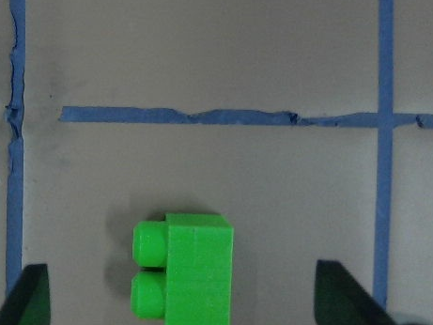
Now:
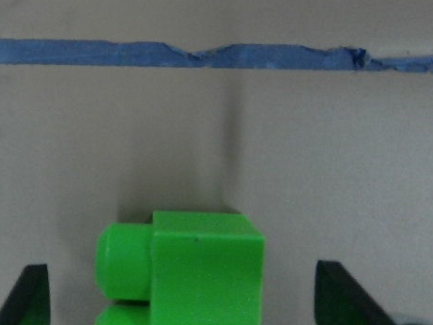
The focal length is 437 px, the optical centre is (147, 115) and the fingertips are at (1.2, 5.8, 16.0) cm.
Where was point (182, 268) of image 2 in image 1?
[185, 247]
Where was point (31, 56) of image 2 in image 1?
[89, 117]
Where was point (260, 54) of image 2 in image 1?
[232, 115]
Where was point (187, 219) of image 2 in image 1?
[187, 218]
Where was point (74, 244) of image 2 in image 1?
[116, 234]
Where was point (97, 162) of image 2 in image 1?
[130, 182]
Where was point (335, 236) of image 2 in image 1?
[279, 227]
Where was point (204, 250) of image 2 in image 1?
[198, 236]
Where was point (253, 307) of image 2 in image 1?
[226, 270]
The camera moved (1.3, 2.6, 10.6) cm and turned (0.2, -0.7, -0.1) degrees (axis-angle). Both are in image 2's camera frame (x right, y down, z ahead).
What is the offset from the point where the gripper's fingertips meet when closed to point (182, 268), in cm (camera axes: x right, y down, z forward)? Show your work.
Match in image 1: (185, 247)
Lens distortion: small
Without the rotation = (185, 247) rotated by (-0.2, 0.7, 0.1) degrees = (190, 249)
Disparity in y = 249 - 268 = -19 px
Pixels from centre = 249 - 115 = 134 px
Depth = (focal length * move down - pixels from centre * move ahead) / disparity = (437 * 2.6 - 134 * 10.6) / (-19) = (1136.2 - 1420.4) / (-19) = -284.2 / (-19) = 15.0 cm
Right of the camera = (x - centre x) * depth / focal length = (182 - 147) * 15.0 / 437 = 1.2 cm
Down from the camera = (y - centre y) * depth / focal length = (268 - 115) * 15.0 / 437 = 5.3 cm
Offset = (right, down, depth) - fingertips = (1.2, 5.3, 15.0) - (1.2, 5.8, 16.0) = (0.0, -0.5, -1.0) cm
If I closed now, would that point be between the fingertips? yes
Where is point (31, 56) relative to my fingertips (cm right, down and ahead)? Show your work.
Match in image 1: (89, 117)
Lens distortion: small
Without the rotation = (89, 117) rotated by (-0.2, 0.7, 0.1) degrees = (94, 118)
Disparity in x = 94 - 31 = 63 px
Pixels from centre = 94 - 147 = -53 px
Depth = (focal length * move right - pixels from centre * move ahead) / disparity = (437 * 1.3 - (-53) * 10.6) / 63 = (568.1 - (-561.8)) / 63 = 1129.9 / 63 = 17.9 cm
Right of the camera = (x - centre x) * depth / focal length = (31 - 147) * 17.9 / 437 = -4.8 cm
Down from the camera = (y - centre y) * depth / focal length = (56 - 115) * 17.9 / 437 = -2.4 cm
Offset = (right, down, depth) - fingertips = (-4.8, -2.4, 17.9) - (1.2, 5.8, 16.0) = (-6.0, -8.2, 1.9) cm
If I closed now, would that point be between the fingertips? no
